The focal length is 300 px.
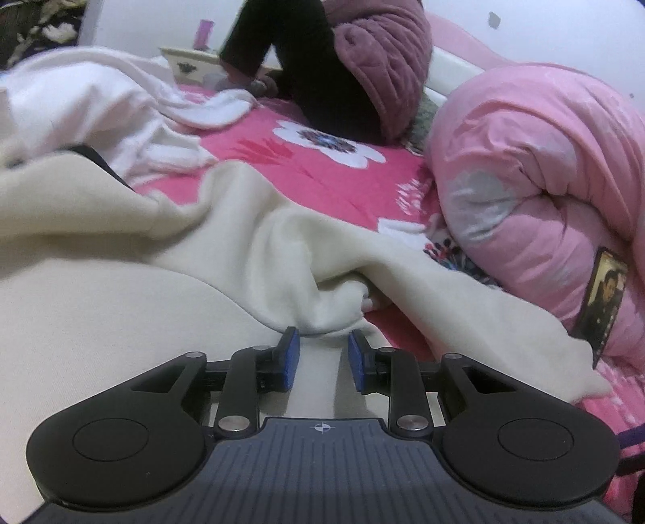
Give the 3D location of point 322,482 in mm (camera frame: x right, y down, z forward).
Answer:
(0, 40, 46)

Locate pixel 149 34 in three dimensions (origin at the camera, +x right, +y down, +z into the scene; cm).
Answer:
(-86.3, -114.6, 96.8)

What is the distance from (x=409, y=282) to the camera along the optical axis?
17.5 cm

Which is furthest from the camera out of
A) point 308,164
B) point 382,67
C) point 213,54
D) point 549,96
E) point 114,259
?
point 213,54

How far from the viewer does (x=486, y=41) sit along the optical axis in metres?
0.849

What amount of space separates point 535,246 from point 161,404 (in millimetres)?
355

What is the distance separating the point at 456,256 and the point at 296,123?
0.471 metres

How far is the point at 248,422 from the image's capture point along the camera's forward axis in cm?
6.2

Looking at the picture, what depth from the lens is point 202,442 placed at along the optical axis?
2.06 inches

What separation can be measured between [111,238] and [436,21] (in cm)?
133.9

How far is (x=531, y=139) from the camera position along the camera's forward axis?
0.772 feet

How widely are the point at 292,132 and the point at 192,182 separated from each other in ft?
1.085

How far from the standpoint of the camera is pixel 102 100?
0.577 feet

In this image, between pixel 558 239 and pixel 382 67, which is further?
pixel 382 67

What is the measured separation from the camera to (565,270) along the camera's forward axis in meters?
0.269

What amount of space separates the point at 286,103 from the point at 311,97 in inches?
6.50

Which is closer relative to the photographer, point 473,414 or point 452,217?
point 473,414

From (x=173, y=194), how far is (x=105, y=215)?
12.7cm

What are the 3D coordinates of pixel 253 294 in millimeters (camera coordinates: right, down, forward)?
(-39, 16, 163)

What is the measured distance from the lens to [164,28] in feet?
3.256

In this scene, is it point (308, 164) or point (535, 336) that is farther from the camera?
point (308, 164)

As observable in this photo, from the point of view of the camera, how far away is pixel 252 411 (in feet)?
0.217

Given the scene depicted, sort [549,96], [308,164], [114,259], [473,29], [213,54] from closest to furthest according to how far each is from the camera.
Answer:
[114,259], [549,96], [308,164], [473,29], [213,54]
